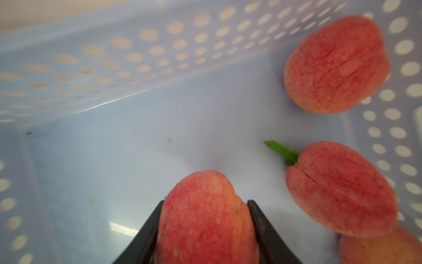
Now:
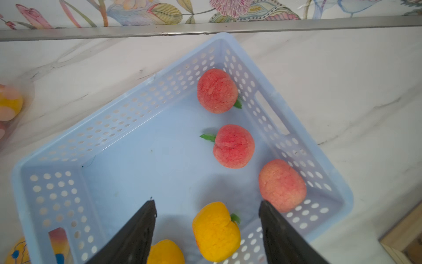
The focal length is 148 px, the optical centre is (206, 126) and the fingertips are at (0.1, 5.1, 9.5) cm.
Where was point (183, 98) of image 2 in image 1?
[250, 59]
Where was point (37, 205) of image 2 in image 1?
out of view
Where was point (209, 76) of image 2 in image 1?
[360, 31]
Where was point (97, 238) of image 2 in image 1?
out of view
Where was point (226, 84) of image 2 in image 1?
[388, 65]
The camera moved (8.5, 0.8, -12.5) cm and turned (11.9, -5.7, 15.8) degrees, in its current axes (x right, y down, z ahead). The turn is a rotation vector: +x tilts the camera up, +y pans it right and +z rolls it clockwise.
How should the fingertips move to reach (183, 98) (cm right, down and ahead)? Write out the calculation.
Match in image 1: (250, 59)
Lens distortion: small
Corrected for the turn = (250, 59) rotated by (-11.9, 5.7, -15.8) degrees = (247, 81)
Parallax in x = 247 − 183 = 64 px
Pixels from centre = 247 − 206 = 41 px
Depth = (focal length × move right − pixels from centre × move ahead) / parallax = (148 × 8.5 − 41 × (-12.5)) / 64 = (1258 − (-512.5)) / 64 = 1770.5 / 64 = 27.7 cm
Right of the camera ≈ -4.2 cm
Down from the camera ≈ -5.0 cm
Offset = (right, down, depth) − fingertips = (-4.2, -5.0, 27.7) − (0.1, 5.1, 9.5) = (-4.3, -10.1, 18.2) cm
Between the fingers? no
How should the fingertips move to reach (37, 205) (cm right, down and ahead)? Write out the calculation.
Match in image 1: out of view, so can't triangulate
Depth by eye ≈ 18.8 cm
Right of the camera ≈ -21.5 cm
Down from the camera ≈ 9.4 cm
Offset = (right, down, depth) − fingertips = (-21.5, 9.4, 18.8) − (0.1, 5.1, 9.5) = (-21.6, 4.3, 9.3) cm
Between the fingers? no
